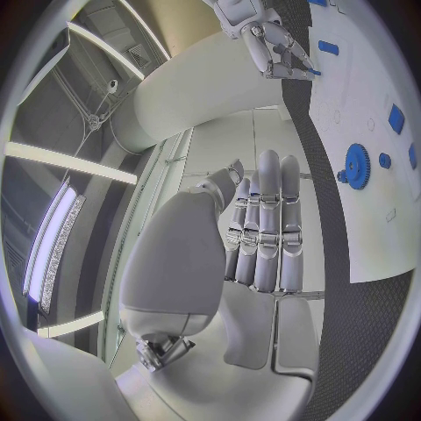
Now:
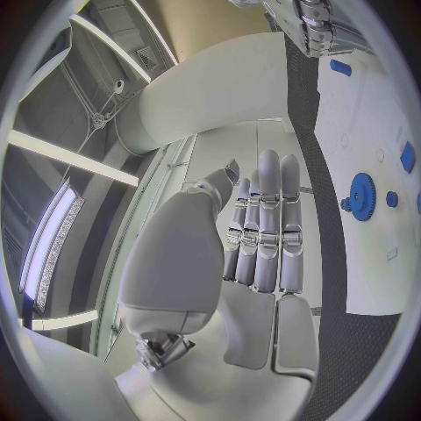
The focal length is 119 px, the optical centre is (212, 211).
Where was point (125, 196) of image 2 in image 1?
[125, 195]
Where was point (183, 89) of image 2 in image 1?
[178, 83]
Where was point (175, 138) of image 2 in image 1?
[172, 133]
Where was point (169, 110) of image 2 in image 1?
[164, 105]
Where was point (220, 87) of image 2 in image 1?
[214, 78]
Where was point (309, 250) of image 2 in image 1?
[310, 234]
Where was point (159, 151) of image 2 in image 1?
[156, 147]
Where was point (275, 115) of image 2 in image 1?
[271, 103]
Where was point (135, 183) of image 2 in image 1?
[134, 181]
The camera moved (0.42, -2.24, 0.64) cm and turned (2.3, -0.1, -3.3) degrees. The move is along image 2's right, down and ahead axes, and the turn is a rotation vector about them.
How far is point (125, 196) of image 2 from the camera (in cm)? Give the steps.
In image 1: (125, 195)
Lens distortion: too large to triangulate
Depth by eye ~ 137.8 cm
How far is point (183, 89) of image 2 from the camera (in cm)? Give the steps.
In image 1: (178, 83)
Lens distortion: too large to triangulate
Depth by eye ~ 87.8 cm
